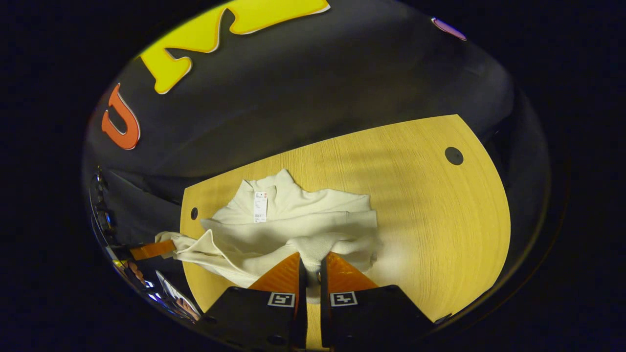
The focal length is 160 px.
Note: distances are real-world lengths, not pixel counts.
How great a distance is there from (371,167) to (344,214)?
149 millimetres

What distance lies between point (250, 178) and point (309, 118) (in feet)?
0.908

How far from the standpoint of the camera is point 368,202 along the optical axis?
31.7cm

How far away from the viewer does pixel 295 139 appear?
1.362 ft

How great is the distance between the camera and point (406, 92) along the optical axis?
0.882ft

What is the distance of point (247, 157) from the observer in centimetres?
46.0

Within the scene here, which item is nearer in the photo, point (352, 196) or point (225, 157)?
point (352, 196)

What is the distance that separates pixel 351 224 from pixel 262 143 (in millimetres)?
326

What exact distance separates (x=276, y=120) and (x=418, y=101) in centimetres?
37.0

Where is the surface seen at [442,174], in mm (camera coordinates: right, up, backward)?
(317, 15, -292)

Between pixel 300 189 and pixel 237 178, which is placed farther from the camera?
pixel 237 178

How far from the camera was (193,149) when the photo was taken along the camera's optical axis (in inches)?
14.12

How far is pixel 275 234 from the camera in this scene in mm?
337

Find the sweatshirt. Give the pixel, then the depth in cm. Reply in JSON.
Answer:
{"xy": [313, 214], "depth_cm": 33.6}

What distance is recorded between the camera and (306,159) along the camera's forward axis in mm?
438

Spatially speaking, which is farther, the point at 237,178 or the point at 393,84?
the point at 237,178

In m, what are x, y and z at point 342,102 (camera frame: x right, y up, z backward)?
(0.064, 0.195, -0.307)

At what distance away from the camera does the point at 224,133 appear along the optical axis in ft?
1.107
